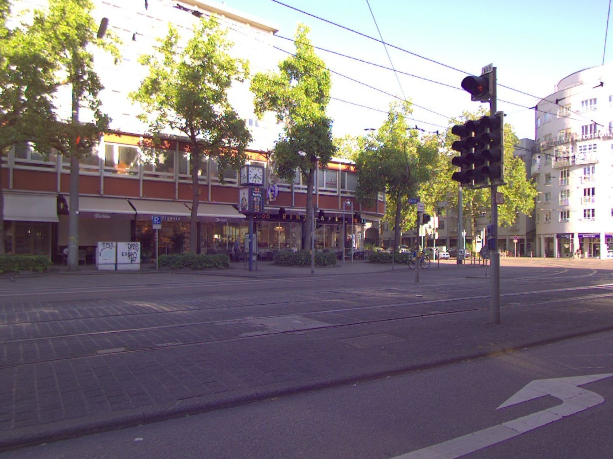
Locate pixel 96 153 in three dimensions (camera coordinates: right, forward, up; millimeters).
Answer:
(-12479, 25834, 4323)

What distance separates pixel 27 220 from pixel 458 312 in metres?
26.5

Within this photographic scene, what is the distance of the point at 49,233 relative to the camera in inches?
1026

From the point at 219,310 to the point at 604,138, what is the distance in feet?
218

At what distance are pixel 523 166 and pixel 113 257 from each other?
2788 inches

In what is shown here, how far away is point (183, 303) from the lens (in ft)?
31.0

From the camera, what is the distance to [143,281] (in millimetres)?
17571

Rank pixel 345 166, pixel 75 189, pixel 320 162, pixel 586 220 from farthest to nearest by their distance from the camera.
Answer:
pixel 586 220 → pixel 345 166 → pixel 320 162 → pixel 75 189

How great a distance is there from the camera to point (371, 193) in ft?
128

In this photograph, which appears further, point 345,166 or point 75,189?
point 345,166

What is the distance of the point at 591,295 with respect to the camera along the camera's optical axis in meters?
11.6

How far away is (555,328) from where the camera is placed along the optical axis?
701 centimetres

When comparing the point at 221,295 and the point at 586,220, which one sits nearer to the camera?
the point at 221,295

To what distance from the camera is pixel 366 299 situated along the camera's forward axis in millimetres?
10322

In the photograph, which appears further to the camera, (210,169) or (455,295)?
(210,169)

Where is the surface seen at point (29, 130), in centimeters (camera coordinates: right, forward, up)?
(-1256, 1967, 432)

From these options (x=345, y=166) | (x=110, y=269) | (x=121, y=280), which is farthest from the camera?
(x=345, y=166)

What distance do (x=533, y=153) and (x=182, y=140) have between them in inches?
2298

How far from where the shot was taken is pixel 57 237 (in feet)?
85.8

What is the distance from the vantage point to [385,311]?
8663mm

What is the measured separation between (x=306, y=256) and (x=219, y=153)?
953 centimetres

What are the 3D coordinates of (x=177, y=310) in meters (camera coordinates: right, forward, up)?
(-2.49, 8.32, -1.50)

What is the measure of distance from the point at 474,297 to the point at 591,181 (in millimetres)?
60264
